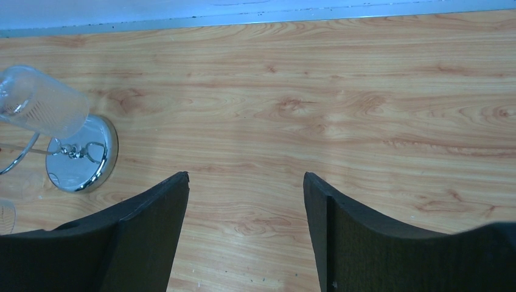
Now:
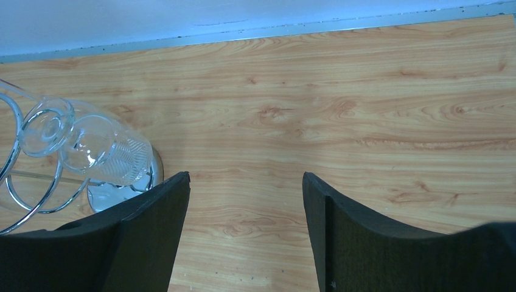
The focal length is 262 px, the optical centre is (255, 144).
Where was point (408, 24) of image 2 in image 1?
[450, 12]
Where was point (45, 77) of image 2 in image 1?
[52, 55]
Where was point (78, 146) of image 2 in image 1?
moved
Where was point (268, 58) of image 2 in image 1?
[290, 45]
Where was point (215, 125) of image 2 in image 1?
[229, 115]
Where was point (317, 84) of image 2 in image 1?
[343, 76]
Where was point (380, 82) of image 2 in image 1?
[413, 77]
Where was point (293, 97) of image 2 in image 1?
[316, 89]
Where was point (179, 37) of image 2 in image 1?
[193, 17]
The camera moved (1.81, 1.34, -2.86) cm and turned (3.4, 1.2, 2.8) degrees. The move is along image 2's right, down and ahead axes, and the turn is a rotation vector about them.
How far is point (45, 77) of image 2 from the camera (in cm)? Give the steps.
Same point in image 1: (52, 55)
Lens distortion: small
Without the rotation = (52, 55) rotated by (-3.4, -1.2, -2.8) degrees = (43, 81)
Disparity in y = 81 - 77 = 4 px, too small to triangulate
Depth ≈ 59.7 cm
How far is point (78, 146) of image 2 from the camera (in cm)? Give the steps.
Same point in image 1: it moved, so can't triangulate
Depth ≈ 23.3 cm
